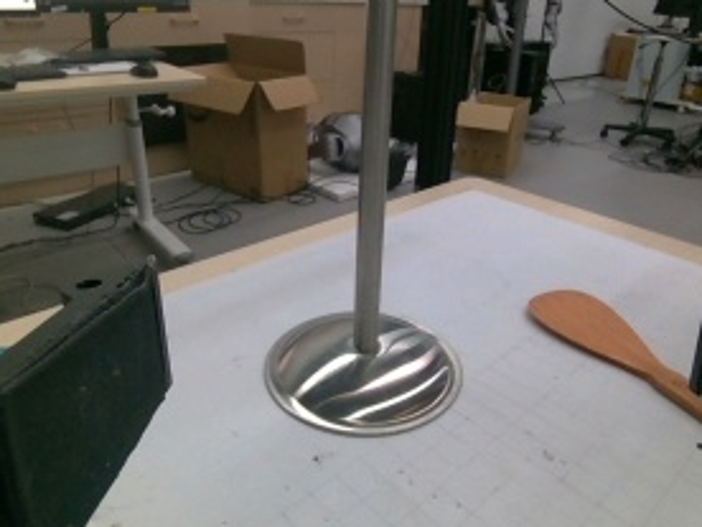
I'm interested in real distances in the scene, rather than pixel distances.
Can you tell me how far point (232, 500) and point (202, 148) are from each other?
2.365m

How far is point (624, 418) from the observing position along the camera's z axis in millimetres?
374

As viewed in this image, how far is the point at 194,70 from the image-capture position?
7.867ft

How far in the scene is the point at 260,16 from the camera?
2562mm

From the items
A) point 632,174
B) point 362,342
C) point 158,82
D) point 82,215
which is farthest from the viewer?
point 632,174

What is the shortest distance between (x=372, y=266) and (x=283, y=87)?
6.565 feet

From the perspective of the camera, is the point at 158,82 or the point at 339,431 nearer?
the point at 339,431

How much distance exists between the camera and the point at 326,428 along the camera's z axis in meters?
0.360

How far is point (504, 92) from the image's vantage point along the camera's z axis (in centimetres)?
366.6

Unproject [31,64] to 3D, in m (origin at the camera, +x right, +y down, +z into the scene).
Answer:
(-0.887, -0.554, 1.548)

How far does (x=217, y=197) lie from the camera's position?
2434mm

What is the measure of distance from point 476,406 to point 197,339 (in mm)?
223

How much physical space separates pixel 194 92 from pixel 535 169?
1.816 meters

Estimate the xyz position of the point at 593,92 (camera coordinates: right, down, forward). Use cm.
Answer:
(227.8, -159.7, 501.8)

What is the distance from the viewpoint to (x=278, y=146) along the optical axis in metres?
2.351

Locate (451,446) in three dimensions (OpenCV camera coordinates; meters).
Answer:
(0.064, 0.116, 0.349)

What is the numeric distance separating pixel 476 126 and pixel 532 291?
2.322 m

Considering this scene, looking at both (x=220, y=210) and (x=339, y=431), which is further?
(x=220, y=210)

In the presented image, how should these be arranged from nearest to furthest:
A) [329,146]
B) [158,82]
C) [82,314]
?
[82,314], [158,82], [329,146]

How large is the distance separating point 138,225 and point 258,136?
0.588 meters

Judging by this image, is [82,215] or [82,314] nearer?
[82,314]

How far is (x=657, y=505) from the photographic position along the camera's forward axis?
1.022ft

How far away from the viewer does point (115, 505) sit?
1.007 ft
